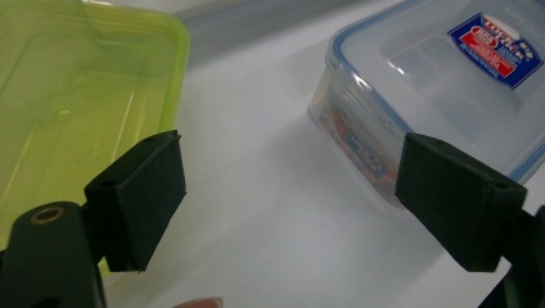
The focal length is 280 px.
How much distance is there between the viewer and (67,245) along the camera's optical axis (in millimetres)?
58

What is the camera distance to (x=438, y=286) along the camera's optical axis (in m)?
0.179

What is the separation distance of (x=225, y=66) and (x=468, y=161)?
0.617 feet

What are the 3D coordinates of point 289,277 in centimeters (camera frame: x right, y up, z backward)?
(1.0, -7.4, -16.6)

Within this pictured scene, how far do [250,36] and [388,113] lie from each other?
150 mm

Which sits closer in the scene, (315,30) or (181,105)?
(181,105)

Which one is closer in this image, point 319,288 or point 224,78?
point 319,288

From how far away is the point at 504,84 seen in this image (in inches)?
6.35

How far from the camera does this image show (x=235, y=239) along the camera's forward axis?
0.558 feet

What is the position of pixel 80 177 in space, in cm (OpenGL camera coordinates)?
(-11.7, -1.4, -16.9)

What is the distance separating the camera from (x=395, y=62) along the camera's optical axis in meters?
0.157

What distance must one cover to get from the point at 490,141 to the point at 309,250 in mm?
117

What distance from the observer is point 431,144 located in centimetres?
8.9

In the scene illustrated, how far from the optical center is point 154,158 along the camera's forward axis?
8.5cm

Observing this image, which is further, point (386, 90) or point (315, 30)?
point (315, 30)

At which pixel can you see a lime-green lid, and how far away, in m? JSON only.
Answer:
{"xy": [70, 103], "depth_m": 0.188}

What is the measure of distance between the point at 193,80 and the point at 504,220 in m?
0.201

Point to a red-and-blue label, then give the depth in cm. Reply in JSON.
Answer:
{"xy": [495, 51], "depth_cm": 17.1}

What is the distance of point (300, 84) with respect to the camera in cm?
22.9
